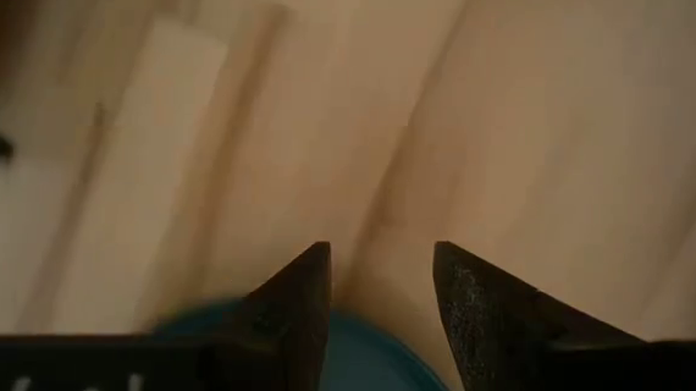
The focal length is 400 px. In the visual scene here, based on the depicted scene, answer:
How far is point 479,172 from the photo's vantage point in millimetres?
181

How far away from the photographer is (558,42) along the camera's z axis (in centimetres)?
17.2

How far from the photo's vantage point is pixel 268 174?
0.611 feet

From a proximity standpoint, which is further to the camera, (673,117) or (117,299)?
(117,299)

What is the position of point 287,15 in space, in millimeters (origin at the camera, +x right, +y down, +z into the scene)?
(-27, -81, 178)

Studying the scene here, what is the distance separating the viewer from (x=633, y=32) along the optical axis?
170 mm

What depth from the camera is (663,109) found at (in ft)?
0.567

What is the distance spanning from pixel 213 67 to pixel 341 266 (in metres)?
0.110

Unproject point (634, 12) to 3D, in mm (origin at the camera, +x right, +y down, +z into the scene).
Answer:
(125, -80, 169)

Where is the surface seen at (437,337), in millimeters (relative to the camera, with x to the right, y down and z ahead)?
(43, 69, 190)

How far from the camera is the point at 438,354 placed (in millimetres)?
191

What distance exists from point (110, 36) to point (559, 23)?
205mm

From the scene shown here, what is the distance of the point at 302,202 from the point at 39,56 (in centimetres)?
14.2

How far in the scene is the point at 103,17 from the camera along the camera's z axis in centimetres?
18.3

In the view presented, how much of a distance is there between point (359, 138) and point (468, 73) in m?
0.057

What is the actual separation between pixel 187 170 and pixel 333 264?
8.3cm

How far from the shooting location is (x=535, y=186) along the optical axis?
18.0 centimetres

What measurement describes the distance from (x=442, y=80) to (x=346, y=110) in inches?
1.79

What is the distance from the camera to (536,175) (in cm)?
17.9
